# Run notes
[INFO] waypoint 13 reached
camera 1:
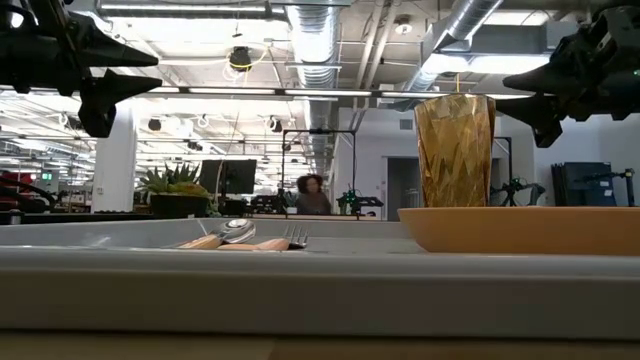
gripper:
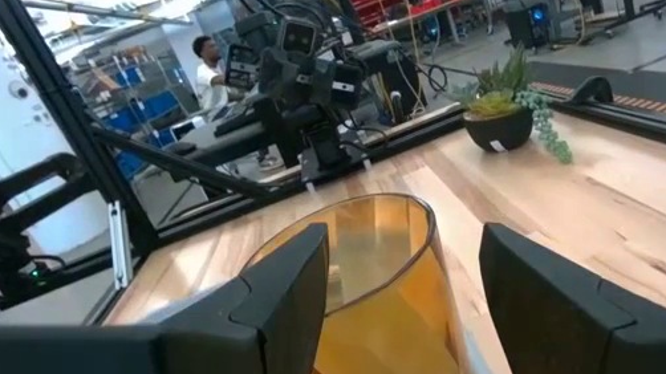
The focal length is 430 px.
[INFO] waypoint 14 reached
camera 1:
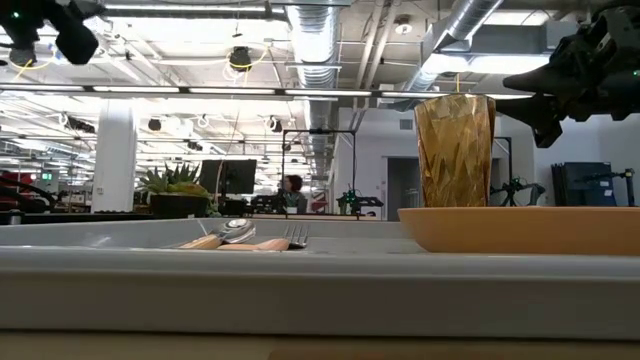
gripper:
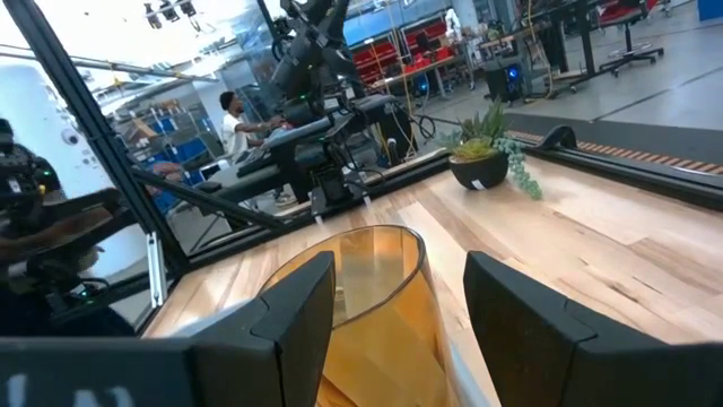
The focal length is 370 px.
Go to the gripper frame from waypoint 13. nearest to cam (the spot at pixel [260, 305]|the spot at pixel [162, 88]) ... spot at pixel [260, 305]
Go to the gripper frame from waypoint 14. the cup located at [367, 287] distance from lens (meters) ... 0.195
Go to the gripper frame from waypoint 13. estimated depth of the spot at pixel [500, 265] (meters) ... 0.089
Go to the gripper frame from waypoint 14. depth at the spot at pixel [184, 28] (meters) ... 4.124
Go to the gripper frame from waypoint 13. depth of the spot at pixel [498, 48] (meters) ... 4.615
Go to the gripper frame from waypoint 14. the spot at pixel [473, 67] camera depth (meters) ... 4.712
